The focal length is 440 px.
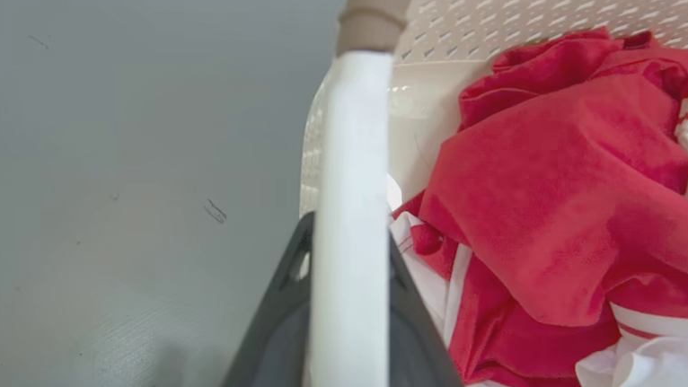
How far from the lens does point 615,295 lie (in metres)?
0.19

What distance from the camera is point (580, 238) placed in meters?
0.17

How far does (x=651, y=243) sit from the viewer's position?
0.17 m

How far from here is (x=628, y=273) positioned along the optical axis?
0.595ft

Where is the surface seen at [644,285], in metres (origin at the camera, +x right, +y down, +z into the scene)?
(0.124, 0.038, 0.182)

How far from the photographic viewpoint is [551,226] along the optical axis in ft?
0.55

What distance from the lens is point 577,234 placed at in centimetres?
17.0

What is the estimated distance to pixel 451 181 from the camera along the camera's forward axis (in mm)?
189

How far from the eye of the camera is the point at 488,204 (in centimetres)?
17.9

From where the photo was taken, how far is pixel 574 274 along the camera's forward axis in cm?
17.6
